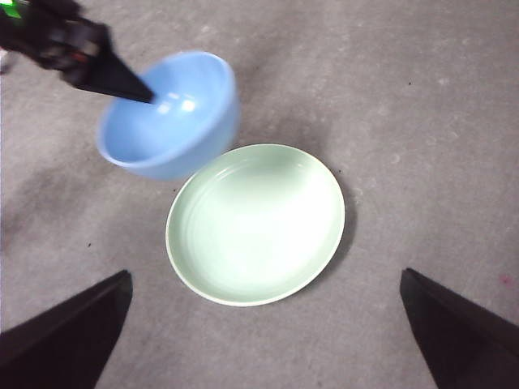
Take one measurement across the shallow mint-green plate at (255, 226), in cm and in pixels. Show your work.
Physical size ≈ 19.5 cm
Opposite edges: (182, 279), (330, 172)
Size in the image = √((330 − 182)² + (279 − 172)²) = 183 px
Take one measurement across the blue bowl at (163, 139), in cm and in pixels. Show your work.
Physical size ≈ 12.7 cm
Opposite edges: (115, 163), (232, 75)
Size in the image = √((232 − 115)² + (163 − 75)²) = 146 px
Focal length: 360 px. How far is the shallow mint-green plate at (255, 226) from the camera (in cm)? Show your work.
Depth = focal length × physical size ÷ size in the image = 360 × 19.5 ÷ 183 = 38.4 cm
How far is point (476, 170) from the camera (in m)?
0.40
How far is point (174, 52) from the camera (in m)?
0.64
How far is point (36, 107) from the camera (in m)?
0.64
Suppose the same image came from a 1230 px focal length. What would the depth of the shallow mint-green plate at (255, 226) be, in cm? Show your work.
Depth = focal length × physical size ÷ size in the image = 1230 × 19.5 ÷ 183 = 131.1 cm
